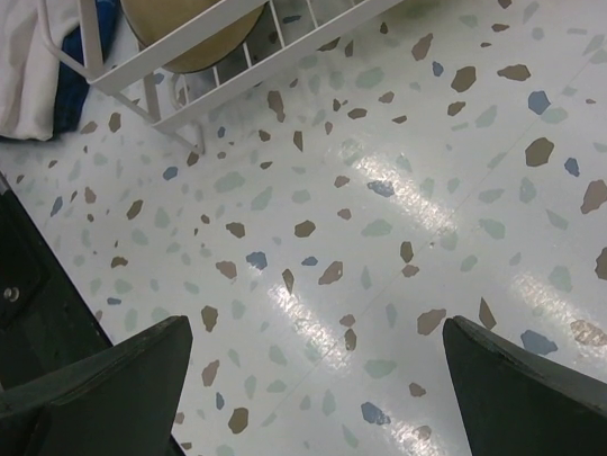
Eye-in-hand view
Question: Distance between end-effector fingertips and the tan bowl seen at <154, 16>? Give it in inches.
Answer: 10.0

